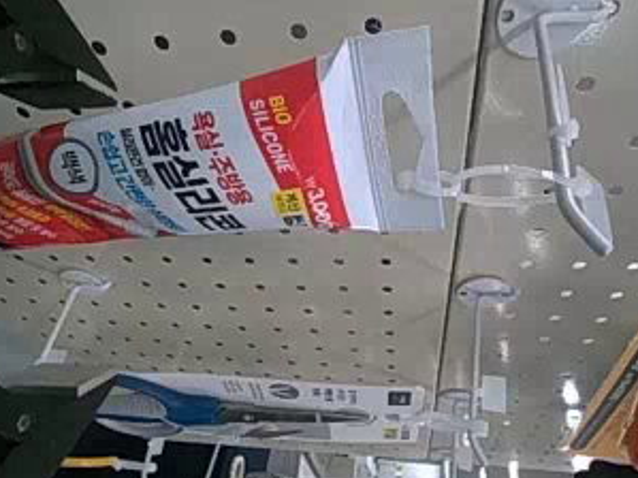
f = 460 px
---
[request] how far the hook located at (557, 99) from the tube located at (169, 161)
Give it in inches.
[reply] 4.3
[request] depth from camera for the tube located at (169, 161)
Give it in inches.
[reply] 4.6
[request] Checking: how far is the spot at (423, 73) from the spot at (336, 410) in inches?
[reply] 7.9
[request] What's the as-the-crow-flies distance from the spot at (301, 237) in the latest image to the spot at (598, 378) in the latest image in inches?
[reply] 10.9
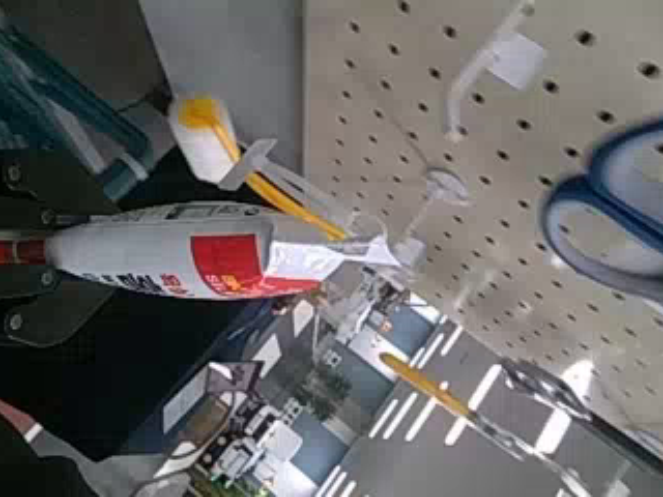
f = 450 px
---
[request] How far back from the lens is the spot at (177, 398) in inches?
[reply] 61.1
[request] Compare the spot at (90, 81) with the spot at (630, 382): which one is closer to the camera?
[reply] spot at (630, 382)
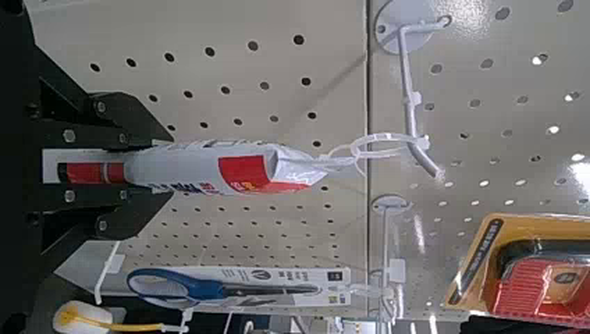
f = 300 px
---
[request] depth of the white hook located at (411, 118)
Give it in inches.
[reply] 5.0
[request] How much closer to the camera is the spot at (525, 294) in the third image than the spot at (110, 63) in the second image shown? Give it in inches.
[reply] 11.2
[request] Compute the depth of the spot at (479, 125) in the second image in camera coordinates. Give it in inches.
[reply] 10.8
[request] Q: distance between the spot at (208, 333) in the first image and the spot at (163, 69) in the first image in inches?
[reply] 9.4
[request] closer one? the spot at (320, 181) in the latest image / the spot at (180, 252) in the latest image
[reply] spot at (320, 181) in the latest image
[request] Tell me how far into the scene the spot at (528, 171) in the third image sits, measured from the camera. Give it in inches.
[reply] 9.8
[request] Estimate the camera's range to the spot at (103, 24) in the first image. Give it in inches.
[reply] 7.4
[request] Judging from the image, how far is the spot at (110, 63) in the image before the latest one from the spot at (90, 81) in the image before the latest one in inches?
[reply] 1.3
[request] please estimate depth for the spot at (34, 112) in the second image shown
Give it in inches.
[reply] 14.5
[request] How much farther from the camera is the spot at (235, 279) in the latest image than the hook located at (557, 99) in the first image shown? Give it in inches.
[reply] 5.3
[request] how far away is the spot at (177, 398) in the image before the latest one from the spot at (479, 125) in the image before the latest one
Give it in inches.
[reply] 61.0
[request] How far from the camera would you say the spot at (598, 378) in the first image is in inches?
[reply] 14.5
